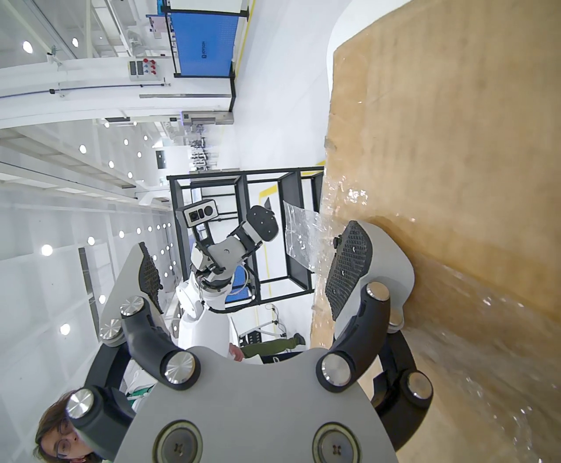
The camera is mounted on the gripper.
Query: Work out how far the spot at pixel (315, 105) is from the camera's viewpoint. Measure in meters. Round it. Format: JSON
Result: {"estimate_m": 1.62}
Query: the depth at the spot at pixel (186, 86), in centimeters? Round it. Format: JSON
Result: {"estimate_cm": 370}
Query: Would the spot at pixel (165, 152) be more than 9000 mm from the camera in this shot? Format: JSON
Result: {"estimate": false}
